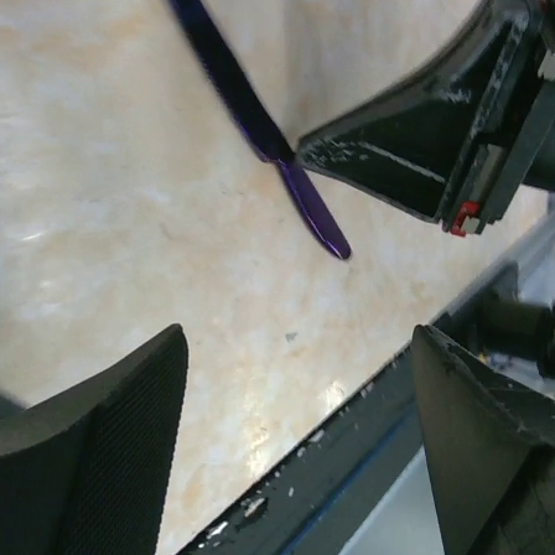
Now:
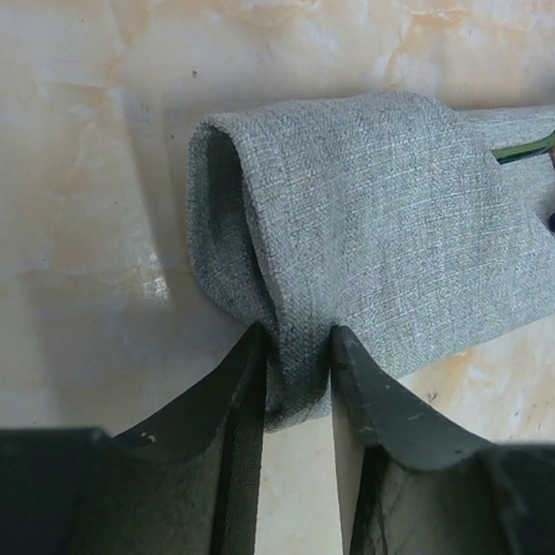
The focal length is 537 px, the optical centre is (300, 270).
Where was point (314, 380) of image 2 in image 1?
moved
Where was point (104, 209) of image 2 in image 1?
out of view
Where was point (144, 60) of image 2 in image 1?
out of view
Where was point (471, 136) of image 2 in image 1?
out of view
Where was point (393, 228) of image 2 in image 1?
out of view
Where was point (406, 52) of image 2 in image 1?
out of view
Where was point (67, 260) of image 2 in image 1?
out of view
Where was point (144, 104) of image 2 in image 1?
out of view
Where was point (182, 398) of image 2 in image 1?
on the gripper
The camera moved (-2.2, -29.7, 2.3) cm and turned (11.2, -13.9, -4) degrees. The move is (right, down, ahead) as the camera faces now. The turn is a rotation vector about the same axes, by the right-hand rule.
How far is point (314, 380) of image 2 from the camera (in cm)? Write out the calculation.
Match in image 1: it moved, so can't triangulate
Depth by eye: about 13.8 cm
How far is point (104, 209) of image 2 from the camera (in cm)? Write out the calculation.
Match in image 1: out of view, so can't triangulate
Depth by eye: about 12.6 cm
